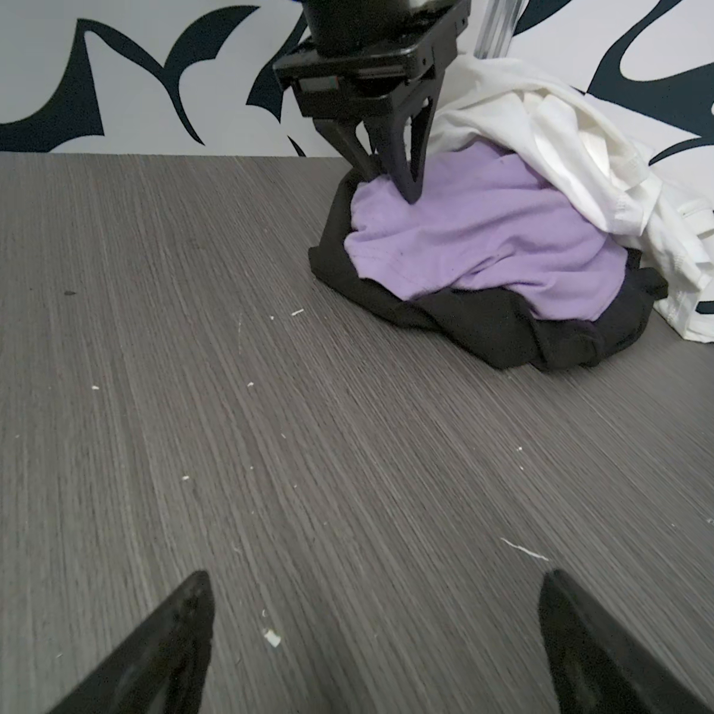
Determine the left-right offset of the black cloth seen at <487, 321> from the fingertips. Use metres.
Estimate: 0.071 m to the right.
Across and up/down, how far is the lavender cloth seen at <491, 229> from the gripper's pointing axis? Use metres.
It's 0.080 m to the right and 0.036 m up.
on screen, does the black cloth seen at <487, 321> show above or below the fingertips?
The black cloth seen at <487, 321> appears above the fingertips in the picture.
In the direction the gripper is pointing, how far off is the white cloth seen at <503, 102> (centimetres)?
Roughly 31.4 cm.
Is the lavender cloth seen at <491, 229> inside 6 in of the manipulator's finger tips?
No.
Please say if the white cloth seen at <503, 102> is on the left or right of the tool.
Right, judging by the image.
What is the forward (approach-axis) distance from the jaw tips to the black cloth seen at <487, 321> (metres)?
0.180 m ahead.
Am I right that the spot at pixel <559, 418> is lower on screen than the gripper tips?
No.
